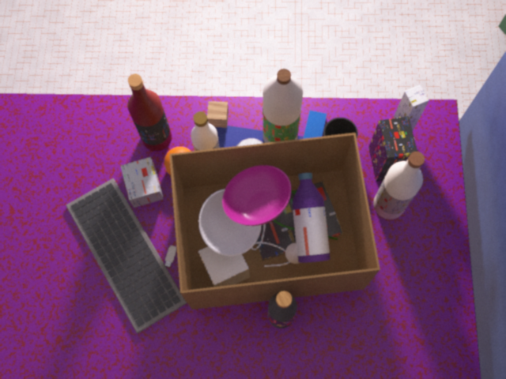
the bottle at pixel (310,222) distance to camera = 1.41 m
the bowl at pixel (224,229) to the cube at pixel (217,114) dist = 0.32 m
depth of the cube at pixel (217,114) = 1.62 m
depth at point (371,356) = 1.47 m
